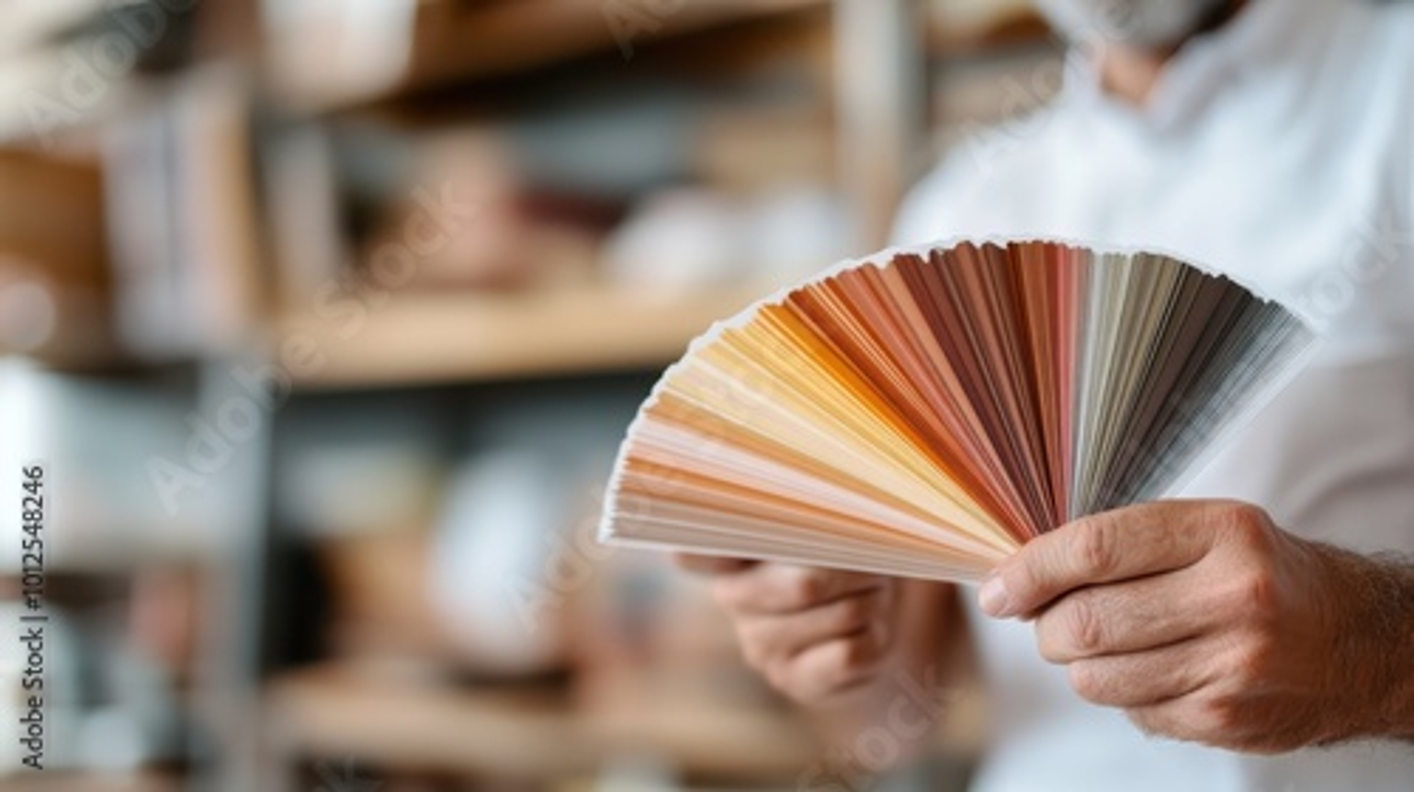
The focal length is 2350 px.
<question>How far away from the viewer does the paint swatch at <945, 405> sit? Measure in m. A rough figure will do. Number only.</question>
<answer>1.02</answer>
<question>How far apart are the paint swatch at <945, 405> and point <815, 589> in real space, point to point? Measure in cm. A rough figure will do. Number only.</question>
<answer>20</answer>
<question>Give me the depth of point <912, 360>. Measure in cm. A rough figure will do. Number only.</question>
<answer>102</answer>
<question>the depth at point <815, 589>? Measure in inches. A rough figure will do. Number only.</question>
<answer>47</answer>
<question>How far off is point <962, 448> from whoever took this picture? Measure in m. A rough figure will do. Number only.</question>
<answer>1.02</answer>
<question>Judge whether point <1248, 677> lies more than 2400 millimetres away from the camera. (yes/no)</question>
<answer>No</answer>
